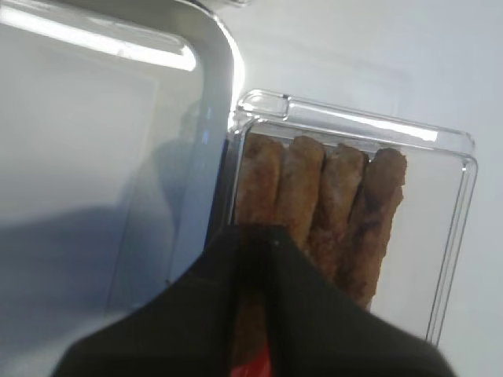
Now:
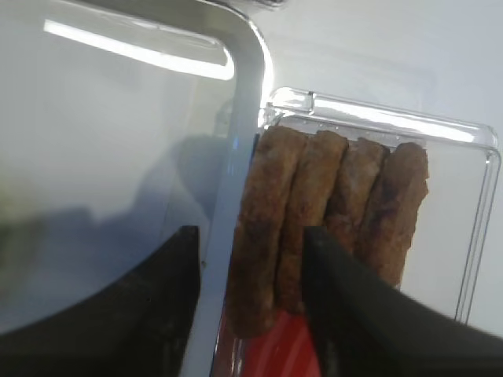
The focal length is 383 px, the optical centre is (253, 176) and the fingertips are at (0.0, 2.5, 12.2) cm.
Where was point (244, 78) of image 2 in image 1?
[212, 80]
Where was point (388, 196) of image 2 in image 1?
[371, 208]
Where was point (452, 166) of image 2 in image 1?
[429, 173]
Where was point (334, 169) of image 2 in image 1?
[317, 180]
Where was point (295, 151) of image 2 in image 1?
[277, 162]
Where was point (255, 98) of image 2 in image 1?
[225, 101]
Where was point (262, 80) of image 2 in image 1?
[232, 82]
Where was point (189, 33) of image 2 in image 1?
[148, 30]
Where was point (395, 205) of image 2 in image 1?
[379, 217]
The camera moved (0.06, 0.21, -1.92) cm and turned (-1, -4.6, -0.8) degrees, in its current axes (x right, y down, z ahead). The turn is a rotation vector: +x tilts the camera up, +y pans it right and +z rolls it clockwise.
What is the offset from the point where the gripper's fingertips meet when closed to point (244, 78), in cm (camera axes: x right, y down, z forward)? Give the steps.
Same point in image 1: (212, 80)
Lens distortion: small
Corrected for the turn = (212, 80) rotated by (1, 4.6, 0.8) degrees = (244, 73)
Disparity in y = 73 − 78 = -5 px, too small to triangulate
Estimated depth ≈ 20.7 cm
Right of the camera = (x − centre x) × depth ÷ focal length = (244 − 253) × 20.7 ÷ 383 = -0.5 cm
Down from the camera = (y − centre y) × depth ÷ focal length = (78 − 176) × 20.7 ÷ 383 = -5.3 cm
From the fingertips = (right, down, depth) − fingertips = (-0.5, -5.3, 20.7) − (0.0, 2.5, 12.2) = (-0.5, -7.8, 8.5) cm
Between the fingers? no
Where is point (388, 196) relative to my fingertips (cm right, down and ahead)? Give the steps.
Same point in image 1: (371, 208)
Lens distortion: small
Corrected for the turn = (371, 208) rotated by (1, 4.6, 0.8) degrees = (405, 204)
Disparity in x = 405 − 388 = 17 px
Pixels from centre = 405 − 253 = 152 px
Depth = (focal length × move right − pixels from centre × move ahead) ÷ disparity = (383 × 0.06 − 152 × (-1.92)) ÷ 17 = (22.98 − (-291.84)) ÷ 17 = 314.82 ÷ 17 = 18.5 cm
Right of the camera = (x − centre x) × depth ÷ focal length = (388 − 253) × 18.5 ÷ 383 = 6.5 cm
Down from the camera = (y − centre y) × depth ÷ focal length = (196 − 176) × 18.5 ÷ 383 = 1.0 cm
From the fingertips = (right, down, depth) − fingertips = (6.5, 1.0, 18.5) − (0.0, 2.5, 12.2) = (6.5, -1.5, 6.3) cm
Between the fingers? no
